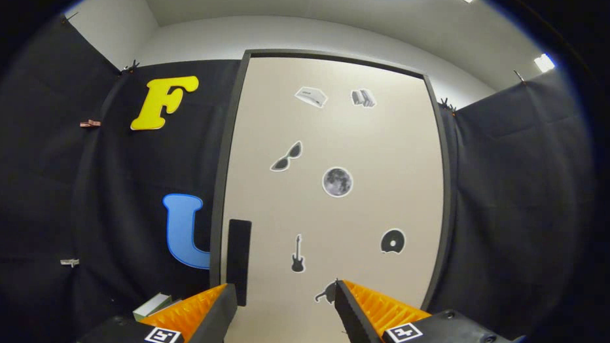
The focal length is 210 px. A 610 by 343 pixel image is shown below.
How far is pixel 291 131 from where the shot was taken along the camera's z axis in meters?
0.327

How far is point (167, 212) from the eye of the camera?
736 millimetres

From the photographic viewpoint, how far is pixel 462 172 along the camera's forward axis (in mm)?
898

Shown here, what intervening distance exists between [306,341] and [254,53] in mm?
625

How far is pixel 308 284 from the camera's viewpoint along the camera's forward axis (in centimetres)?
27.6

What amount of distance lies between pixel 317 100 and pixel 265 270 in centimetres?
31.8

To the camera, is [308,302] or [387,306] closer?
[387,306]

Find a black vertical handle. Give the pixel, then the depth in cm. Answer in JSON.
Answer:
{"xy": [239, 262], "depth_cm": 27.8}

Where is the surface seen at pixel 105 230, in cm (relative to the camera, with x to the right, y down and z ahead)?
(-95.5, 29.2, 65.8)

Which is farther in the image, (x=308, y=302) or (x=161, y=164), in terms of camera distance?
(x=161, y=164)

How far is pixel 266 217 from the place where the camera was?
295 mm

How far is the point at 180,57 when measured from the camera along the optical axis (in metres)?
1.039

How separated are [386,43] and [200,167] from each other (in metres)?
1.726

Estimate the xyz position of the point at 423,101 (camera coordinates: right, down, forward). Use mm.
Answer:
(230, -160, 351)

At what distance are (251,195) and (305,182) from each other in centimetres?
8.2

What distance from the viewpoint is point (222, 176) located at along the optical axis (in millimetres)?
307

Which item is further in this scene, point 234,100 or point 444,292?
point 444,292

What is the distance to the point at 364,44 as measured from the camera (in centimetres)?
132.2
